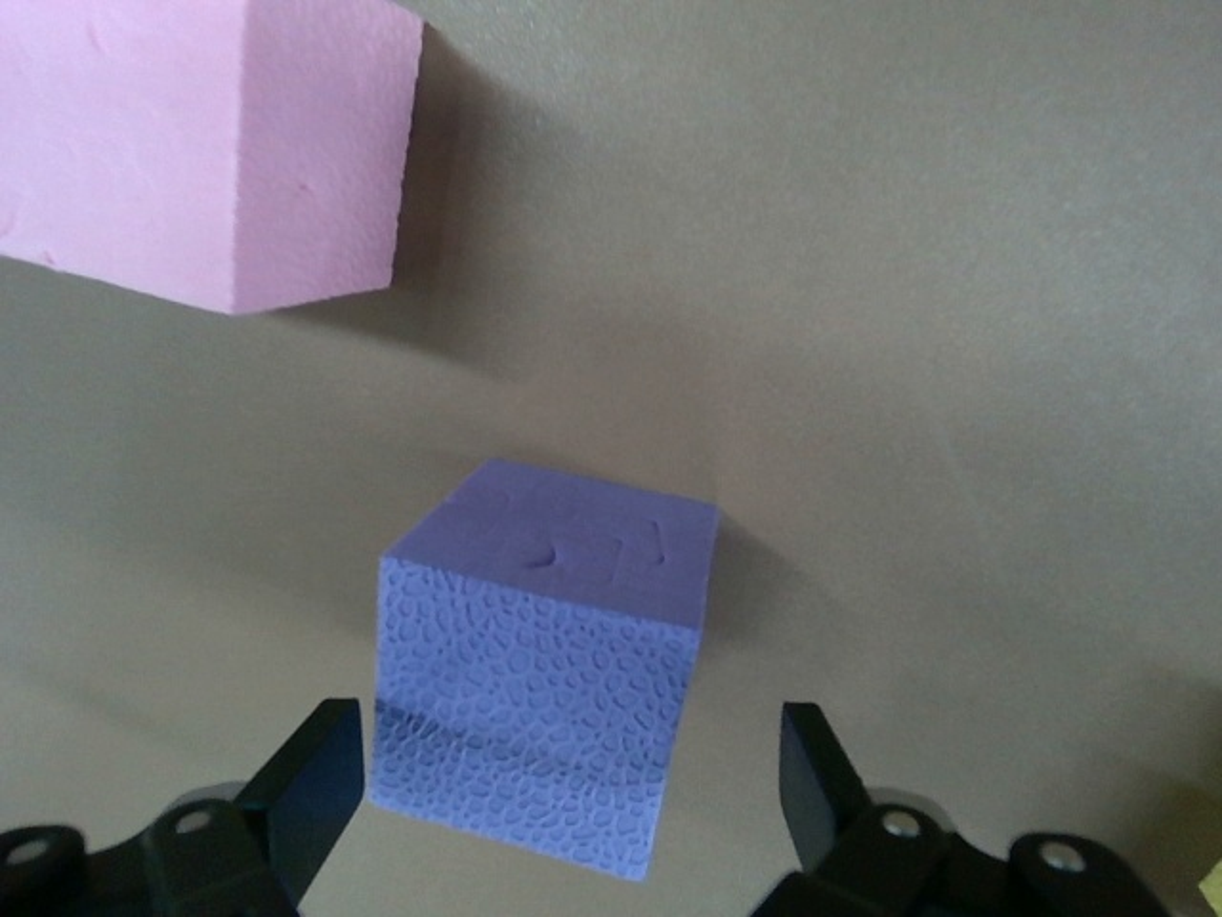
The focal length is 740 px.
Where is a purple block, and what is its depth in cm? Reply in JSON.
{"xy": [541, 606], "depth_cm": 13.2}
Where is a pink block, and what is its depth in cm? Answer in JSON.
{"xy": [201, 151], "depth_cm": 11.8}
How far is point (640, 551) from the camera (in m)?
0.155
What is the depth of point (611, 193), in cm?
16.6
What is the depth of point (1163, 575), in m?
0.170
